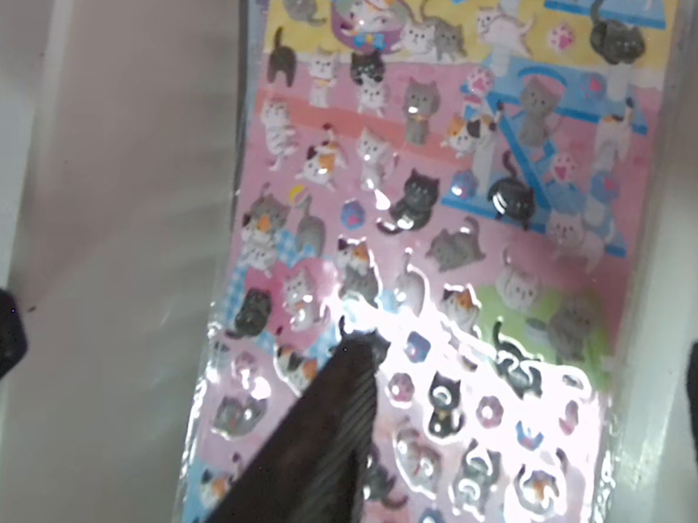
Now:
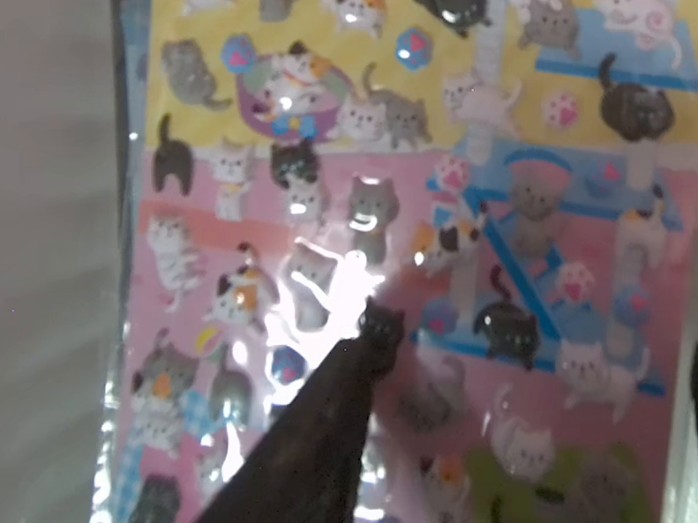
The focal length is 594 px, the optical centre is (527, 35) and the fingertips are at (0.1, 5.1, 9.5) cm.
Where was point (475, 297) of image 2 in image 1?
[490, 172]
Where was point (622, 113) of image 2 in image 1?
[605, 42]
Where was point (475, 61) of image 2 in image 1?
out of view
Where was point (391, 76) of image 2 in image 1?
[440, 6]
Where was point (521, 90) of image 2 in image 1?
[532, 21]
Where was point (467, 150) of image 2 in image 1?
[491, 64]
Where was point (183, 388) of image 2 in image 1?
[278, 226]
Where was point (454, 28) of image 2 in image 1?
out of view
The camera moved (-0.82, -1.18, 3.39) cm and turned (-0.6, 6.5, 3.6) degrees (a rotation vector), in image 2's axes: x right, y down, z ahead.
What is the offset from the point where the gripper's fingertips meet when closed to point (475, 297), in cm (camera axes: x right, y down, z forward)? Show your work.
Same point in image 1: (490, 172)
Lens distortion: small
Corrected for the turn = (490, 172) rotated by (0.6, -6.5, -3.6) degrees = (430, 171)
Parallax in y = 171 - 297 = -126 px
Pixels from centre = 171 - 35 = 136 px
Depth = (focal length × move down - pixels from centre × move ahead) / parallax = (594 × (-1.18) - 136 × 3.39) / (-126) = (-700.92 - 461.04) / (-126) = -1161.96 / (-126) = 9.2 cm
Right of the camera ≈ -0.8 cm
Down from the camera ≈ 3.8 cm
From the fingertips = (right, down, depth) - fingertips = (-0.8, 3.8, 9.2) - (0.1, 5.1, 9.5) = (-0.9, -1.3, -0.3) cm
Between the fingers? maybe
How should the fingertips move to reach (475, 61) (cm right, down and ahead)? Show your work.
Same point in image 1: out of view, so can't triangulate
Depth by eye ≈ 9.7 cm
Right of the camera = (x - centre x) × depth / focal length = (475 - 527) × 9.7 / 594 = -0.8 cm
Down from the camera = (y - centre y) × depth / focal length = (61 - 35) × 9.7 / 594 = 0.4 cm
From the fingertips = (right, down, depth) - fingertips = (-0.8, 0.4, 9.7) - (0.1, 5.1, 9.5) = (-0.9, -4.7, 0.2) cm
Between the fingers? no
